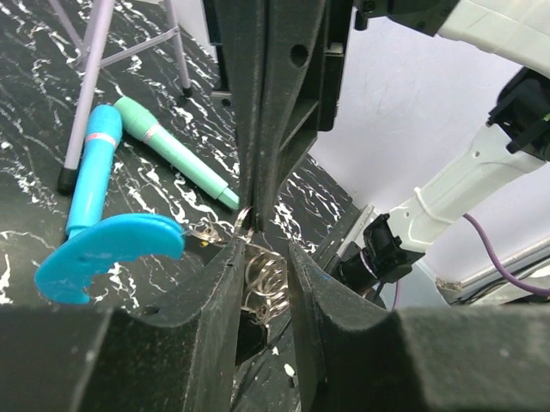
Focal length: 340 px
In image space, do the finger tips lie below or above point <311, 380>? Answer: above
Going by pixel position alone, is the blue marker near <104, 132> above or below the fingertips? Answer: above
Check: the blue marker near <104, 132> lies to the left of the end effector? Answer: yes
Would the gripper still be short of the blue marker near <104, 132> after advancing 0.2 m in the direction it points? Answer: yes
